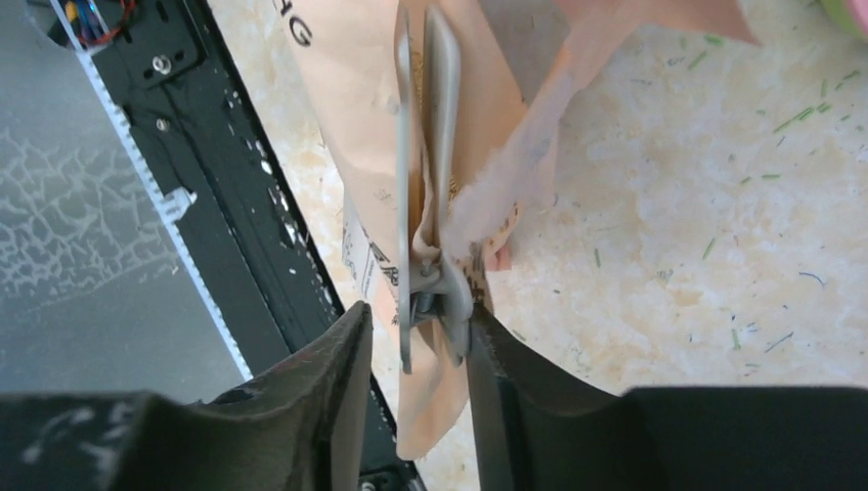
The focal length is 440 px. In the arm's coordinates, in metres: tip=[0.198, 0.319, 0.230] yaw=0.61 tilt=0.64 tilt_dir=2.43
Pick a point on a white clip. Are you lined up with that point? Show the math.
White clip: pixel (432, 283)
Spot straight below the gripper: (422, 309)
Offset right in the picture ≈ 0.006 m
Offset up in the picture ≈ 0.015 m
Picture right, in the arm's axes = (cos(yaw), sin(yaw)) = (cos(0.61), sin(0.61)) = (0.820, 0.573)
Picture up, in the arm's axes = (-sin(yaw), cos(yaw)) = (-0.573, 0.820)
Move = offset right × picture right + offset up × picture up = 0.006 × (0.820, 0.573) + 0.015 × (-0.573, 0.820) = (-0.004, 0.016) m
New position = tip + move = (0.198, 0.319) + (-0.004, 0.016) = (0.194, 0.335) m
Length of the move = √((-0.004)² + 0.016²) = 0.016 m
Lined up (within 0.02 m)? 0.016 < 0.02, so yes
